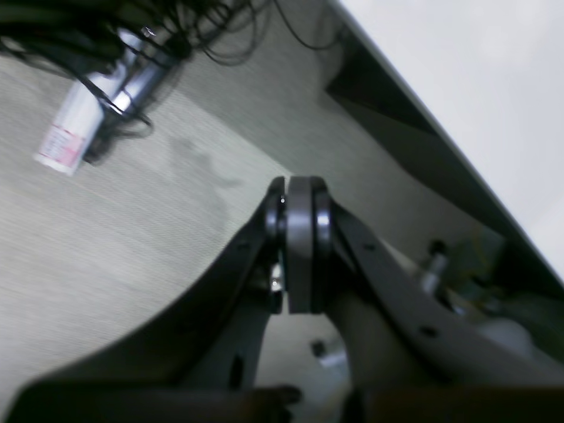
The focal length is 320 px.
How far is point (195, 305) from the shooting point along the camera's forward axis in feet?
0.212

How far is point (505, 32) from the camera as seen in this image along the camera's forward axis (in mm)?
149

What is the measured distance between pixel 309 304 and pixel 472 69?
0.144 metres

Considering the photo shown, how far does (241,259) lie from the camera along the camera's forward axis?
0.080 m

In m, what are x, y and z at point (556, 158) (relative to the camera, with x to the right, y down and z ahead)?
(0.181, -0.035, 0.199)

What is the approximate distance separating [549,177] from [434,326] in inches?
8.65

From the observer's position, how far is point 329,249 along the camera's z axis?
0.298ft

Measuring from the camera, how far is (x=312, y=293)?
0.098 metres

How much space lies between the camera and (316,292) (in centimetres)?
9.9

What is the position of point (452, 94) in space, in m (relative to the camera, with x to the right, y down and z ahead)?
(0.088, -0.060, 0.161)

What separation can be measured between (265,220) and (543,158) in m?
0.205

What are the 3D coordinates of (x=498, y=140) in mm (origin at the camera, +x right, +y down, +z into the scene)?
(128, -42, 182)

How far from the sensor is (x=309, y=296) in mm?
98

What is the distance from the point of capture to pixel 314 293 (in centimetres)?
9.9

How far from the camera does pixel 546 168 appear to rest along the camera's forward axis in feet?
0.663

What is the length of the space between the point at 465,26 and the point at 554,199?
15.6 centimetres
